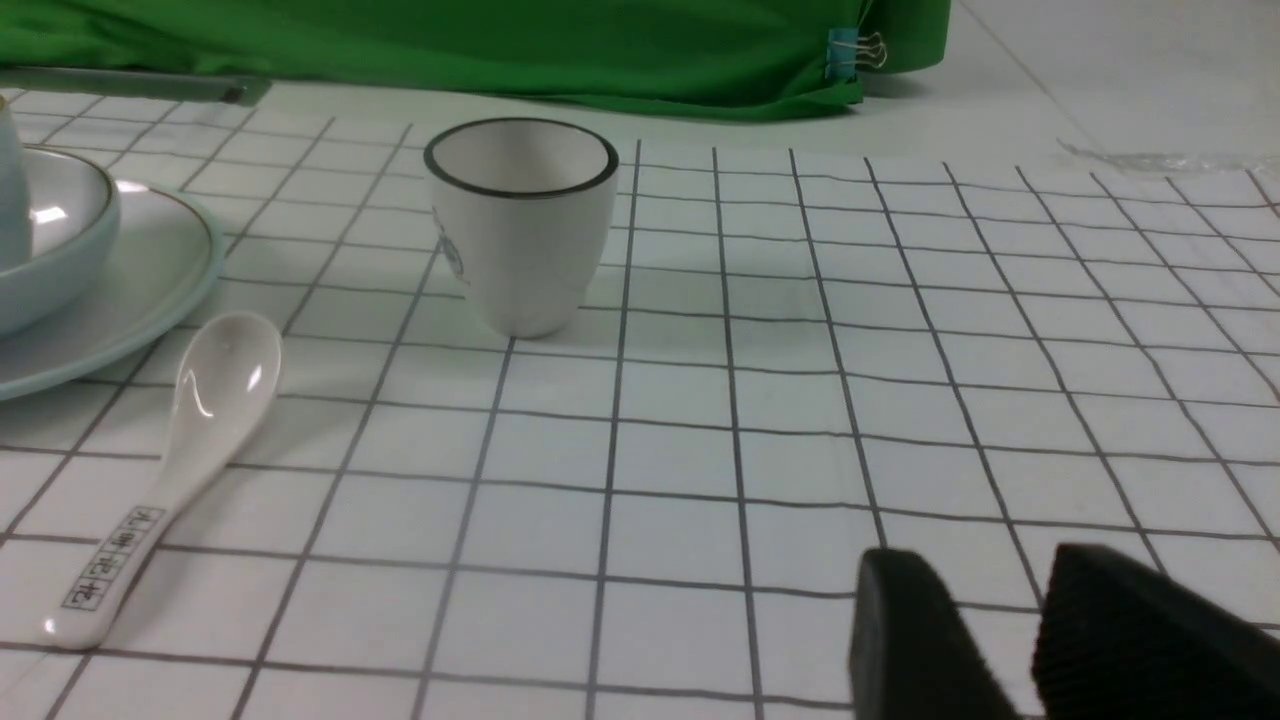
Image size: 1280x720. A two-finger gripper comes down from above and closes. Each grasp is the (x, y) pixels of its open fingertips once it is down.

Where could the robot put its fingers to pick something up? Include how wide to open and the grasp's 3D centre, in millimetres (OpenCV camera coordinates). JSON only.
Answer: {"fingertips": [[120, 413], [321, 429]], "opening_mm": 73, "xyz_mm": [-160, 16, 332]}

